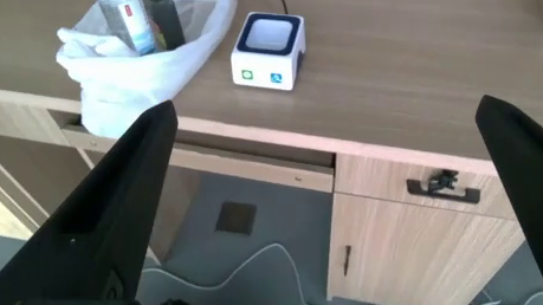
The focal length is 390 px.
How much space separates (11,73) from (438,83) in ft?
2.315

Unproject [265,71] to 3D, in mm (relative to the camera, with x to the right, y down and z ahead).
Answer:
(-8, -122, 577)

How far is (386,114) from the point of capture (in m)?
0.558

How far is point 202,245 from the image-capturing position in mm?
1171

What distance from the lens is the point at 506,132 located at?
96 millimetres

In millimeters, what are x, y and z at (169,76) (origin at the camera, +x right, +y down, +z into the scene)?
(-142, -108, 549)

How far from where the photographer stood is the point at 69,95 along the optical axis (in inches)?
24.62

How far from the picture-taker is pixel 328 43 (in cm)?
66.7

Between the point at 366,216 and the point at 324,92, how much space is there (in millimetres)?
252

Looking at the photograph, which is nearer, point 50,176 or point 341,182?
point 341,182

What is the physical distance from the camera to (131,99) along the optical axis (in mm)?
540

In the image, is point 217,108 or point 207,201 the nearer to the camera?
point 217,108

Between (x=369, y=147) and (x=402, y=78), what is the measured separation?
153 millimetres

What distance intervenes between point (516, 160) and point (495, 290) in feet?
4.051

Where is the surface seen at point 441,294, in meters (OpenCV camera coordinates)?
(0.407, 0.340, 0.915)

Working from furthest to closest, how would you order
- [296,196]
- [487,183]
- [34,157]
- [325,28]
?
[296,196] > [34,157] > [325,28] > [487,183]

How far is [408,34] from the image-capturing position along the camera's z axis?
2.194 feet

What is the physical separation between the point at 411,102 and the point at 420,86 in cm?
3.9

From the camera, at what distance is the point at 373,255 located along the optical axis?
824mm

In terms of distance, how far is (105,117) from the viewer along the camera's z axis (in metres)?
0.558

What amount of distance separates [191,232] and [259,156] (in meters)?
0.638

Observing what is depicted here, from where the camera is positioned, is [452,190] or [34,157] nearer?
[452,190]

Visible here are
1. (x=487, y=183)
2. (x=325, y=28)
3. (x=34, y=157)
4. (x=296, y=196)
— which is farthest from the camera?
(x=296, y=196)
